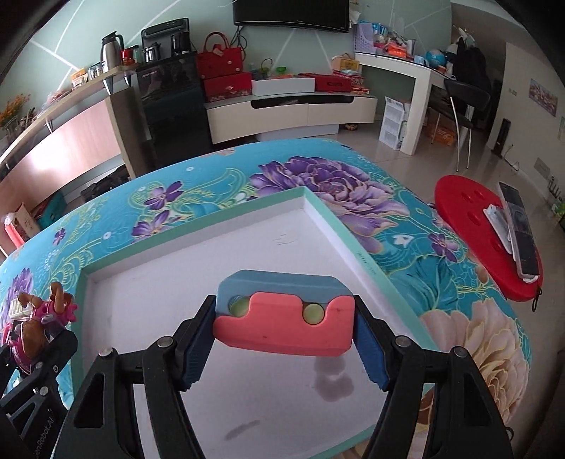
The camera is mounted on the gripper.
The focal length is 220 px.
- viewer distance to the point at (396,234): 22.4 centimeters
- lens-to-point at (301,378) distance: 13.8 centimeters
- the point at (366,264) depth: 17.8 centimeters
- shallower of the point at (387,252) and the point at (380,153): the point at (387,252)
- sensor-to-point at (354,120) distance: 143.4 centimeters
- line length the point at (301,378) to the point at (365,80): 217.0 centimeters
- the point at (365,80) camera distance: 144.2 centimeters
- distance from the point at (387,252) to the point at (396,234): 3.2 centimeters
